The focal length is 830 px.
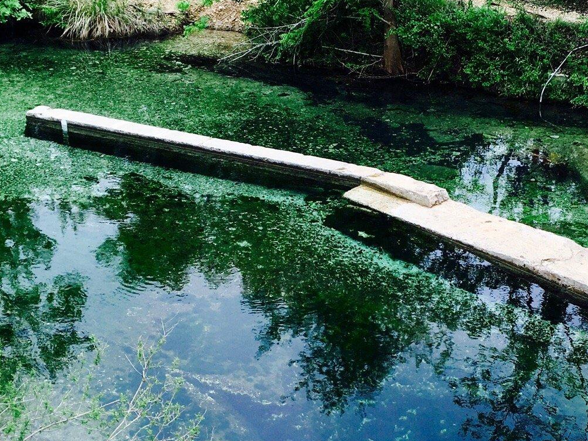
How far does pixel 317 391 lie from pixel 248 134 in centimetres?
566

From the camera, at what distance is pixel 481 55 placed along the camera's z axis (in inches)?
503

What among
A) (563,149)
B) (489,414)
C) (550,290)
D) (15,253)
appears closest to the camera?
(489,414)

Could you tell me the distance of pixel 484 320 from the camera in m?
7.57

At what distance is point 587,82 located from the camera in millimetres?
11777

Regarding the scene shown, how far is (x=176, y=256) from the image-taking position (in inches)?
350

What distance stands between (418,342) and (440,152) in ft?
14.7

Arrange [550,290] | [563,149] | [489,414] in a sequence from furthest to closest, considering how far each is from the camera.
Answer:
[563,149] > [550,290] > [489,414]

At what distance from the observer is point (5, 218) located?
32.3ft

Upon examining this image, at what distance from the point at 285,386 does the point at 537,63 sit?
7.73 m

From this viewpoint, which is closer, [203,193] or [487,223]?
[487,223]

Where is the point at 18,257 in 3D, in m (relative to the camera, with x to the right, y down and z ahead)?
(-2.83, 0.41, 9.11)

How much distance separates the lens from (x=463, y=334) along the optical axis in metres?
7.42

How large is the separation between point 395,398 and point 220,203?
406cm

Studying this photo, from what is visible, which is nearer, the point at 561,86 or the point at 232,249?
the point at 232,249

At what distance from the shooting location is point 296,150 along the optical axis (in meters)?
11.3

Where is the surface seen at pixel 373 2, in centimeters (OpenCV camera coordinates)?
(128, -344, 1350)

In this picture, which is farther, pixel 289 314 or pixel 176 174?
pixel 176 174

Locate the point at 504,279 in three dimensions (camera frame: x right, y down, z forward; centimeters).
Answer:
(209, 58, 807)

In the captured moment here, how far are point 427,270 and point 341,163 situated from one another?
2.31 m

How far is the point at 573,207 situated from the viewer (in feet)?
31.2

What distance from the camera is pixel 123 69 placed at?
14.4 metres

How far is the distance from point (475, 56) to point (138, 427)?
859 cm
